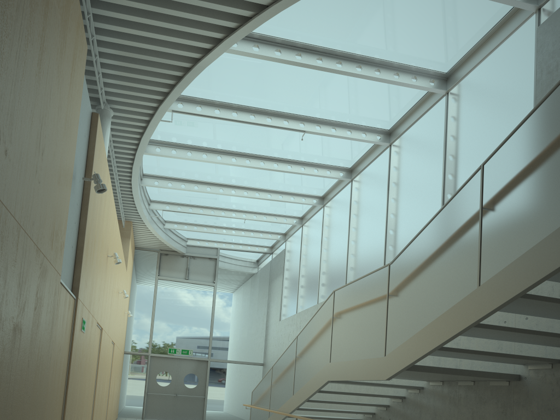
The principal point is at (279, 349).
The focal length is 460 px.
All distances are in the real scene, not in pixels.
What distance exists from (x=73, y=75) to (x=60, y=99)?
1.64ft

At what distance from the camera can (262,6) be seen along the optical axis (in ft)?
16.8

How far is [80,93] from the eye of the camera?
3994 millimetres

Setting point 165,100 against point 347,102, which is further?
point 347,102

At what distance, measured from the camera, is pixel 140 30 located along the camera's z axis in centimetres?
540

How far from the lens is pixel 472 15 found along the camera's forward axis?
18.9 feet

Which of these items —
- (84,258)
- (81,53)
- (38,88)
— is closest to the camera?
(38,88)

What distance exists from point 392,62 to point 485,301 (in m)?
4.94

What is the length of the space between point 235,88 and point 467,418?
6.03 meters

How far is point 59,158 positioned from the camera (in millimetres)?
3460

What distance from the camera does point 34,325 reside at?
320cm

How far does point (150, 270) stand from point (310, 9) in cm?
1110

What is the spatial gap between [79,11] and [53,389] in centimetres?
310

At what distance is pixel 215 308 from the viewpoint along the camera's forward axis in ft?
53.0

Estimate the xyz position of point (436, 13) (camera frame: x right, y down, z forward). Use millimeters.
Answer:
(1937, -4151, 5745)

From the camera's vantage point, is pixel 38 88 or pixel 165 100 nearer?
pixel 38 88

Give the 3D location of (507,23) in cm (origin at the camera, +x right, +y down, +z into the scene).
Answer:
(286, -410, 584)

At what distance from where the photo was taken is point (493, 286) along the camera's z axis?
3.40m

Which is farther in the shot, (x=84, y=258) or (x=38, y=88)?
(x=84, y=258)

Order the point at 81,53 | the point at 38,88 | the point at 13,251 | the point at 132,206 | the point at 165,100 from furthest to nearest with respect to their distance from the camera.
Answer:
1. the point at 132,206
2. the point at 165,100
3. the point at 81,53
4. the point at 38,88
5. the point at 13,251

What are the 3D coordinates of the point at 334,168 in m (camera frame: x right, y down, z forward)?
(1.20, -3.95, 10.18)

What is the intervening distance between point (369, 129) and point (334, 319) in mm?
4326

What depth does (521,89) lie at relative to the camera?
5524mm
